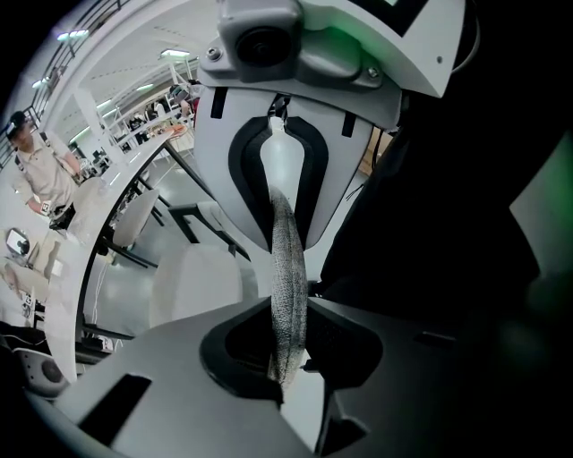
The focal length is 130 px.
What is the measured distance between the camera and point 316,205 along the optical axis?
10.4cm

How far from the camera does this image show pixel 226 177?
0.291 feet

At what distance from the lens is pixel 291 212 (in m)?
0.103

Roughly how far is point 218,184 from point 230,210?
0.022m

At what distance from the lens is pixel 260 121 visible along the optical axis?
2.93 inches

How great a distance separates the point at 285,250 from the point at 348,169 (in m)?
0.075

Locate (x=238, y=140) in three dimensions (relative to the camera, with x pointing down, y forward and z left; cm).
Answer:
(-5.8, 7.6, 3.2)

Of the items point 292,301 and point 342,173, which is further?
point 342,173

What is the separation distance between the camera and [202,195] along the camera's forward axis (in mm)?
1546

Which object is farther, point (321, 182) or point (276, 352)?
point (321, 182)

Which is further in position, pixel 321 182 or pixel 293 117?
pixel 321 182

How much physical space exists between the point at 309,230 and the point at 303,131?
0.076 metres

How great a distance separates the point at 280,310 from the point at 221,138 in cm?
11.0

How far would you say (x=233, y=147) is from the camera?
0.077 m

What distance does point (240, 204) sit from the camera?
0.100 meters

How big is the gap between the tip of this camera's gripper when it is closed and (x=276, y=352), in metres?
0.055

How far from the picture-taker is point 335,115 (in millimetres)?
69

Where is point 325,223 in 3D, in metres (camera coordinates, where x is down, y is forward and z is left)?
(-0.005, 0.112, -0.033)

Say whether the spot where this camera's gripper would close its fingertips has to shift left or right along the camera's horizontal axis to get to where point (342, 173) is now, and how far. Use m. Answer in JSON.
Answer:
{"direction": "right", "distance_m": 0.033}

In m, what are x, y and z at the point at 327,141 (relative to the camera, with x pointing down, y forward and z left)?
(-0.058, 0.079, -0.027)

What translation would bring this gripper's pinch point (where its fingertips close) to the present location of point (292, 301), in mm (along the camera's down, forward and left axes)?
(-14, -42, 5)

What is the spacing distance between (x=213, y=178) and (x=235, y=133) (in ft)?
0.116

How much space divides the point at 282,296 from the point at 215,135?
10.8cm

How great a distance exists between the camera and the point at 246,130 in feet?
0.243
